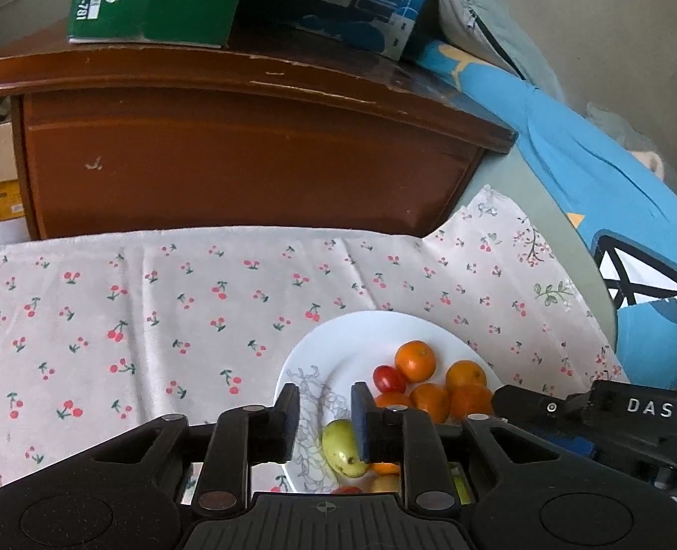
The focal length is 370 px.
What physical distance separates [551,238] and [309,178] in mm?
241

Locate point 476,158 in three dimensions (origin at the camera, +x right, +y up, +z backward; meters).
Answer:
(0.153, 0.131, -0.380)

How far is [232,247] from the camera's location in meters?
0.316

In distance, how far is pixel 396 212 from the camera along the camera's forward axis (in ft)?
1.314

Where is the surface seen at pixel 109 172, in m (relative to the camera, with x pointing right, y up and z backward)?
(-0.178, 0.084, -0.245)

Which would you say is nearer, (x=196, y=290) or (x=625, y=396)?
(x=625, y=396)

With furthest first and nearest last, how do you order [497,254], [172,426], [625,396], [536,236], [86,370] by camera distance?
[497,254], [536,236], [86,370], [625,396], [172,426]

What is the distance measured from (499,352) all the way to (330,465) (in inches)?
8.85

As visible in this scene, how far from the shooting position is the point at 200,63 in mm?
203

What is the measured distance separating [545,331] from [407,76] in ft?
0.962

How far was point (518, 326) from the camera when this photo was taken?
13.59 inches

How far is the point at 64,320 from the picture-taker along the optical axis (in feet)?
0.689

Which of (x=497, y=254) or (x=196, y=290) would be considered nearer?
(x=196, y=290)

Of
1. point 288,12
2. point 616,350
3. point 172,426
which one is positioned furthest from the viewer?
point 288,12

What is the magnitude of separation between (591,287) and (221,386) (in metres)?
0.319

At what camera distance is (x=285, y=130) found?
0.919 feet

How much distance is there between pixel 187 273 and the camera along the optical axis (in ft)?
0.919

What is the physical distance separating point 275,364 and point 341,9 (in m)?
0.445

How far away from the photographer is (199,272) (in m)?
0.284

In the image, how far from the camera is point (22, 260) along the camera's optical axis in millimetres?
222

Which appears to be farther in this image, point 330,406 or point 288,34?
point 288,34

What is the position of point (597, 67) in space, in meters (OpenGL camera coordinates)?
(0.735, 0.606, -0.743)

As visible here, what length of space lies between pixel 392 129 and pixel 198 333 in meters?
0.235
